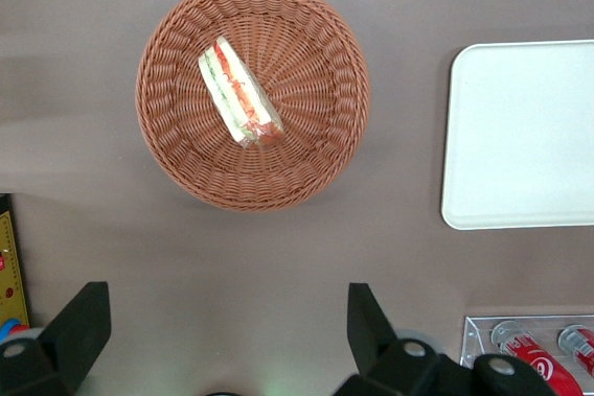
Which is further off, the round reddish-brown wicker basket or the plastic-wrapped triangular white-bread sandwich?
the round reddish-brown wicker basket

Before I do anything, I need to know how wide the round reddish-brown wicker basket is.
287 mm

